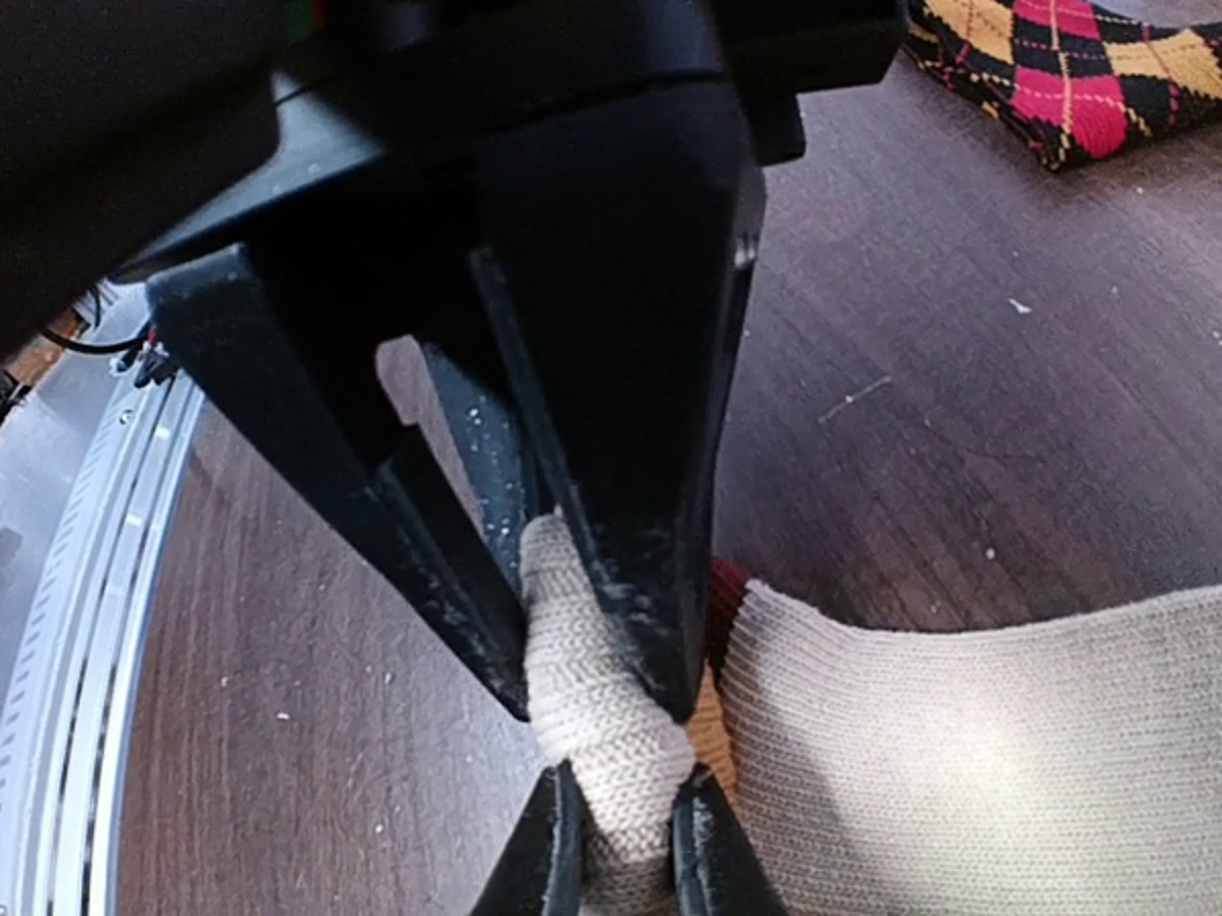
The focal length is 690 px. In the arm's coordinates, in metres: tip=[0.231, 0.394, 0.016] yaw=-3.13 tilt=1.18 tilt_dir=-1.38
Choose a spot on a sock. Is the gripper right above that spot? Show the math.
Sock: at (1084, 80)
Spot straight below the gripper: (631, 795)
Offset right in the image ≈ 0.143 m
Offset up in the image ≈ 0.148 m
Image right, in the arm's axes = (cos(yaw), sin(yaw)) = (cos(-3.13), sin(-3.13)) = (-1.000, -0.012)
Image up, in the arm's axes = (-sin(yaw), cos(yaw)) = (0.012, -1.000)
Move = offset right × image right + offset up × image up = 0.143 × (-1.000, -0.012) + 0.148 × (0.012, -1.000) = (-0.141, -0.150) m
Goal = tip + move = (0.231, 0.394) + (-0.141, -0.150) = (0.090, 0.244) m
Distance to move = √((-0.141)² + (-0.150)²) = 0.206 m
Lined up (within 0.02 m)? 0.206 ≥ 0.02, so no
